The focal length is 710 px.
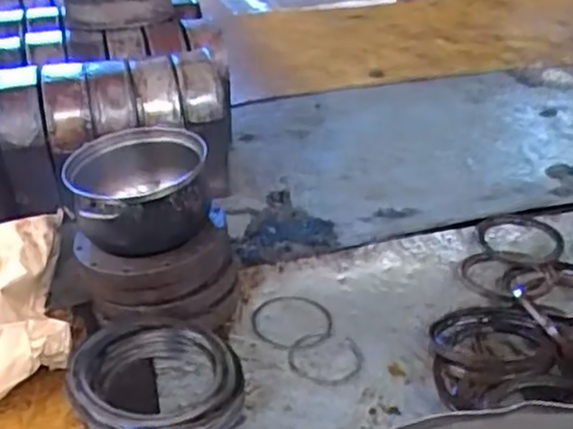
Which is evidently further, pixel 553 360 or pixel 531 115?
pixel 531 115

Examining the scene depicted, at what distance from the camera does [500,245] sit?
1.31 meters

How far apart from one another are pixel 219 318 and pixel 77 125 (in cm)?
54.9

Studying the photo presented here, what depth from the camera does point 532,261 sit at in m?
1.25

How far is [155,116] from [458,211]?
643mm

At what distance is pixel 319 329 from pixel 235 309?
0.14 meters

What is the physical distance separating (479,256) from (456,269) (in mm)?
54

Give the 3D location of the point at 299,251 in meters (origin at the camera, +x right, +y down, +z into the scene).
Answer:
(0.022, 0.066, 1.239)

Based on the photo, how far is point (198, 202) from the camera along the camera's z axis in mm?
1047

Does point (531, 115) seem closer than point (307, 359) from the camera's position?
No

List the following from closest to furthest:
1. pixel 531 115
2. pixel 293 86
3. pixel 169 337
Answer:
pixel 169 337 → pixel 531 115 → pixel 293 86

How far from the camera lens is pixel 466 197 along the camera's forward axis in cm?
150.1

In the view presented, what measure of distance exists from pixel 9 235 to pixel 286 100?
40.56 inches

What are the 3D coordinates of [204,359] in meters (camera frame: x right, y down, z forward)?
(-0.119, 0.209, 1.015)

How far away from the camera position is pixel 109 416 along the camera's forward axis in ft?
2.81

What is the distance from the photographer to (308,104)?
6.319ft

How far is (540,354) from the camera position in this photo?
102.3cm

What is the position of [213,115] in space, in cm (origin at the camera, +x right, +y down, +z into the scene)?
(-15.0, -20.3, 144.3)

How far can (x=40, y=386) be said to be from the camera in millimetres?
988

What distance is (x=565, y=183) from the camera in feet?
5.20

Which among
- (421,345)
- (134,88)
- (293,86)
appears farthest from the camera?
(293,86)

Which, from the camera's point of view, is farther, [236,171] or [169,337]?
[236,171]

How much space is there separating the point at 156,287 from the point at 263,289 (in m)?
0.21
